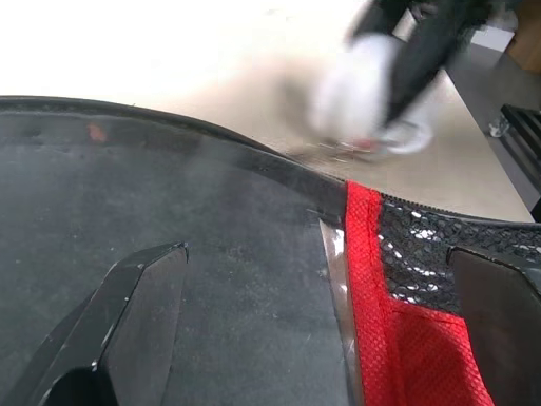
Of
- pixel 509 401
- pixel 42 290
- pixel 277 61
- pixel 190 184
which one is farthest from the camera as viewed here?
pixel 277 61

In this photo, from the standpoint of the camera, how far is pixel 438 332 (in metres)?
0.114

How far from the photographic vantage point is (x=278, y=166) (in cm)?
15.6

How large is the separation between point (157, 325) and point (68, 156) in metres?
0.094

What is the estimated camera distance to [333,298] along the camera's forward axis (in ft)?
0.399

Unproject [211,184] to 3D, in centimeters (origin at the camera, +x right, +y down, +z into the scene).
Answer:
(-2.1, -0.6, 15.0)

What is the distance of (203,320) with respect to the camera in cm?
11.0

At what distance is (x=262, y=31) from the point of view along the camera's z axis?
267mm

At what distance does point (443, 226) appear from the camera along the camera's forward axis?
14.1 centimetres

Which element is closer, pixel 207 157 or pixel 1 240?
pixel 1 240

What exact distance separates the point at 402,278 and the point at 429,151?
0.313 ft

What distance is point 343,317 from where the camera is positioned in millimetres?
117

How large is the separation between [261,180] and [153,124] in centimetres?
4.7

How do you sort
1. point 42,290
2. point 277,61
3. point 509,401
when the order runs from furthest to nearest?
point 277,61
point 42,290
point 509,401

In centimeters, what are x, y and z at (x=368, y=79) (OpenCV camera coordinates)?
(3.9, -4.9, 16.5)

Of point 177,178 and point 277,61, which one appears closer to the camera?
point 177,178

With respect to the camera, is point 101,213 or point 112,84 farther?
point 112,84

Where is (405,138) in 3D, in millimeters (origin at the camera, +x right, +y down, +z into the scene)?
(62, -29, 191)

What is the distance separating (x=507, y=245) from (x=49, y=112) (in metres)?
0.169

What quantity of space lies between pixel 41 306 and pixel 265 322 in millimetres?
57

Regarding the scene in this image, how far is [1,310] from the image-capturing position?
101mm

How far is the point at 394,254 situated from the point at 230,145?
7.3 centimetres

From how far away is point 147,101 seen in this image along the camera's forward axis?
0.182 meters
